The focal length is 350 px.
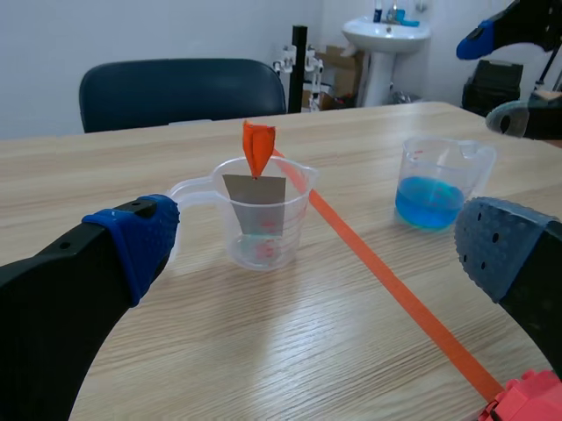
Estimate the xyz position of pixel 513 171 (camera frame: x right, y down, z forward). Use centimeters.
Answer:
(37.7, -7.5, 56.3)

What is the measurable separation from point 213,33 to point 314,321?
157.8 cm

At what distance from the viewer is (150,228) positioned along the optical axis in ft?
0.325

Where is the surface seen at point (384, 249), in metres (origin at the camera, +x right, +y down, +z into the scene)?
(0.109, 0.036, 0.377)

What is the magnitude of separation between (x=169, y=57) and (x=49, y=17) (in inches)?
16.67

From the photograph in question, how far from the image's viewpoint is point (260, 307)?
301 mm

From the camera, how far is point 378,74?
8.085ft

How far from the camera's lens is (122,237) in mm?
87

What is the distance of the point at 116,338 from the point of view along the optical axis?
266 mm

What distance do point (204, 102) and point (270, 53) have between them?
1.263 meters

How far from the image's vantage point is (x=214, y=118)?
2.653ft

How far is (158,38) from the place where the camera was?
4.526ft

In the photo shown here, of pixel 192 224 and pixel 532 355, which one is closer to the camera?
pixel 532 355

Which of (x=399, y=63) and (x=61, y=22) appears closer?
(x=61, y=22)

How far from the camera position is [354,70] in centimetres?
256.5

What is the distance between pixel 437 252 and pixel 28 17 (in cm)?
144.5

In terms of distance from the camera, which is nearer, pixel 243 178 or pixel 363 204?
pixel 243 178

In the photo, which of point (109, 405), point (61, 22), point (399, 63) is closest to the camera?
point (109, 405)

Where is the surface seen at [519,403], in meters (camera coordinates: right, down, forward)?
(0.147, 0.117, 0.213)

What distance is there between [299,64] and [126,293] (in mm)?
2150

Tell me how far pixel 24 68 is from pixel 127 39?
0.370 m

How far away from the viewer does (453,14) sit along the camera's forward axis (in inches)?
90.23

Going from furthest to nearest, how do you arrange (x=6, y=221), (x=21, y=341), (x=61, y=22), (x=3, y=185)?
(x=61, y=22) → (x=3, y=185) → (x=6, y=221) → (x=21, y=341)
